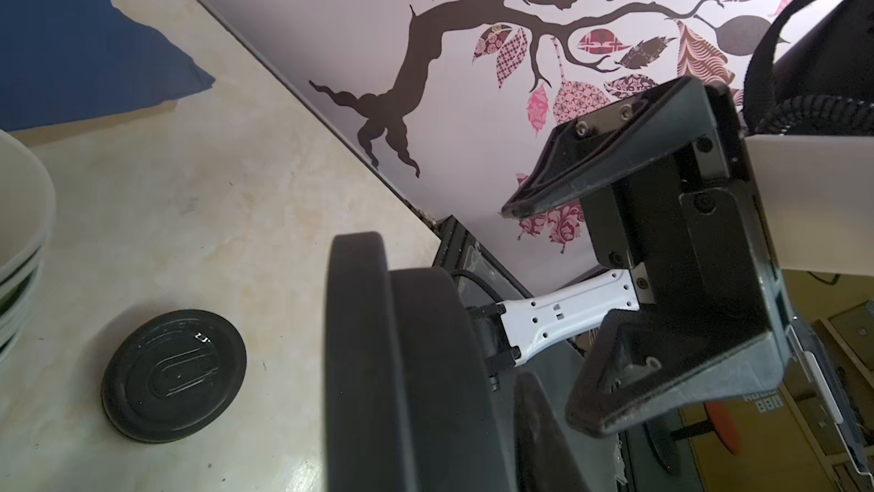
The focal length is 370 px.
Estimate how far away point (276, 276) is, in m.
0.428
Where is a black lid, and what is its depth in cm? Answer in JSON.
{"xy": [175, 370], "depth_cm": 30.0}
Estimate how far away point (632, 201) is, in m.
0.175
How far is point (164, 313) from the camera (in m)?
0.333
